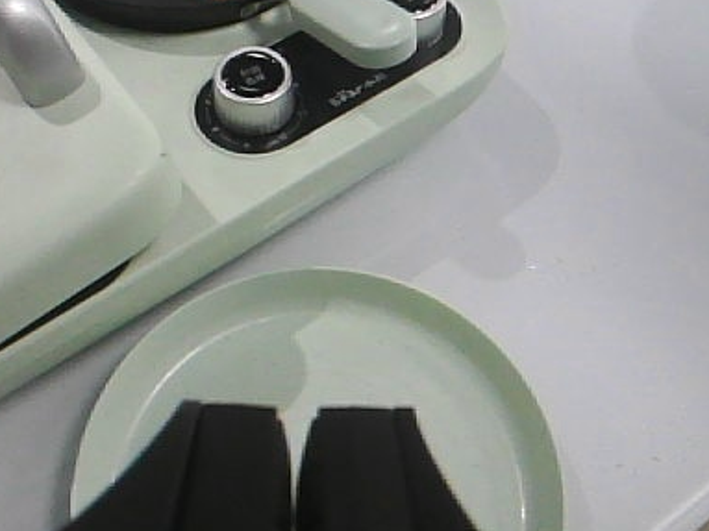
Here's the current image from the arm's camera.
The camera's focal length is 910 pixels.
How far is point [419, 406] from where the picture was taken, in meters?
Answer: Approx. 0.378 meters.
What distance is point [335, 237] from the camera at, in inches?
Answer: Approx. 16.8 inches.
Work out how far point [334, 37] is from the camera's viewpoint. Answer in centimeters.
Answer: Approx. 36.0 centimeters.
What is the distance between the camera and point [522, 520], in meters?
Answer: Approx. 0.354 meters.
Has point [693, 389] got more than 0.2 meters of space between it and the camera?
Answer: Yes.
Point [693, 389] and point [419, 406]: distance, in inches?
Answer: Approx. 4.6 inches.
